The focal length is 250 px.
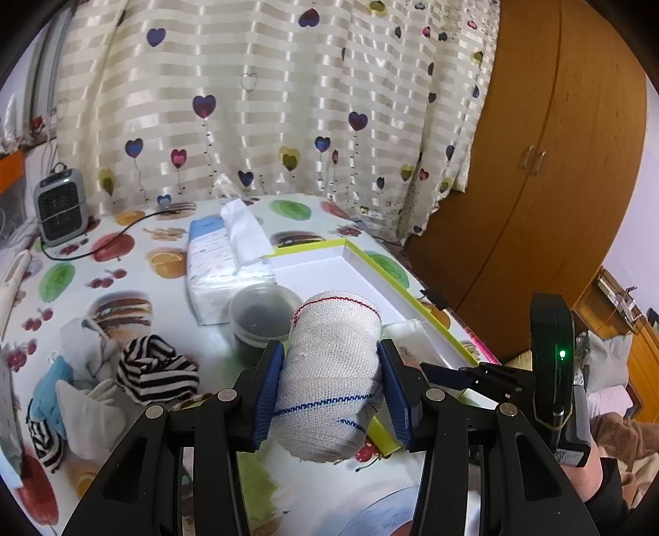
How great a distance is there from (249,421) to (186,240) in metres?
0.384

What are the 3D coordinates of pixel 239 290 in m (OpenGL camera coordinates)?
(-0.089, -0.010, -0.240)

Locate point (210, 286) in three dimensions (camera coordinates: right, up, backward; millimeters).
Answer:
(-114, -6, -227)

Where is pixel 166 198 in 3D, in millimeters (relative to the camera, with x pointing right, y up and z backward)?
(-401, 202, -510)

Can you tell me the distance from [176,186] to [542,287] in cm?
118.8

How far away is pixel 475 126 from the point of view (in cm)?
74.4

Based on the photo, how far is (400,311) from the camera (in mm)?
341

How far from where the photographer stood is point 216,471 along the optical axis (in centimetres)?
4.4

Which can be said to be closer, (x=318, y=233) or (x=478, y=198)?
(x=318, y=233)

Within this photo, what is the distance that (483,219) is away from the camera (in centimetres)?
85.1

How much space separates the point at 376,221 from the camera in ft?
3.194

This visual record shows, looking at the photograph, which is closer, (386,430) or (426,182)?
(386,430)

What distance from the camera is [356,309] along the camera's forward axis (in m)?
0.122

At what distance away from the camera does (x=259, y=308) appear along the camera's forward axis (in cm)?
22.0

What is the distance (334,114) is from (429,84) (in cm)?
40.4

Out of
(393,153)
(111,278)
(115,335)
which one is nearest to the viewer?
(115,335)

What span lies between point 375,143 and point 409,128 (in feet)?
0.528

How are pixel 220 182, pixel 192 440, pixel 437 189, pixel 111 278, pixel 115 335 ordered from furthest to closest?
1. pixel 437 189
2. pixel 220 182
3. pixel 111 278
4. pixel 115 335
5. pixel 192 440

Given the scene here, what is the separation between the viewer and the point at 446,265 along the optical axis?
1042 millimetres

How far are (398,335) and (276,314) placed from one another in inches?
5.69

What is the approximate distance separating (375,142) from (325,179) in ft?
0.744

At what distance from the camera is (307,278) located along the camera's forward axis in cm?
36.1

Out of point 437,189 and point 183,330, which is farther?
point 437,189
